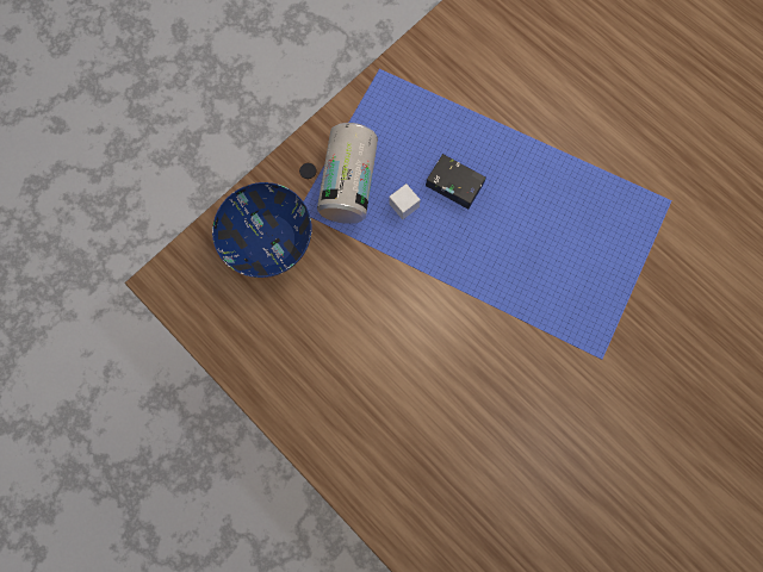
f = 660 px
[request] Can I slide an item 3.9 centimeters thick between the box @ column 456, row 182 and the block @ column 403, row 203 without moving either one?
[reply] no
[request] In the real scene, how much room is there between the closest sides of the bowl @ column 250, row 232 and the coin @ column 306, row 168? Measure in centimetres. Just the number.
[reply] 5.2
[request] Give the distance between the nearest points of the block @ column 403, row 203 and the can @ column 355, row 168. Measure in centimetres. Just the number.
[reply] 2.7
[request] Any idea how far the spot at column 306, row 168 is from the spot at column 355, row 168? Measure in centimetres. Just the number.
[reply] 10.0
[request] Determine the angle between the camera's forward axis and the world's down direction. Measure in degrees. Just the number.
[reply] 14
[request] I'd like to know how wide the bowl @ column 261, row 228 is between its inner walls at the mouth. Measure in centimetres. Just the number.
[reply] 12.7
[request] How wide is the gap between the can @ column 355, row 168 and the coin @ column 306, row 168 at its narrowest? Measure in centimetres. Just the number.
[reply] 2.6
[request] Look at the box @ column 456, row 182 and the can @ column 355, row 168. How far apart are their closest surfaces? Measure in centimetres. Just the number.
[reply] 7.4
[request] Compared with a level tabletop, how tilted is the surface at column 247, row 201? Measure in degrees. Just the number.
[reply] 58
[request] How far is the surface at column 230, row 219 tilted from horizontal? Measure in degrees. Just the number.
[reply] 57
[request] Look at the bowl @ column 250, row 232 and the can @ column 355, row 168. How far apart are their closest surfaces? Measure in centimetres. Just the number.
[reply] 1.3
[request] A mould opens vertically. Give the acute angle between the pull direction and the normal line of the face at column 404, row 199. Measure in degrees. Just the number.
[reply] 0
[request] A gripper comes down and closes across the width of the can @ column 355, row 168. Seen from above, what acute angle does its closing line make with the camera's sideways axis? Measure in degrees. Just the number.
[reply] 12
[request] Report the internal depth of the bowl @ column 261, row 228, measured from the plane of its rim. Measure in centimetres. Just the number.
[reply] 4.8
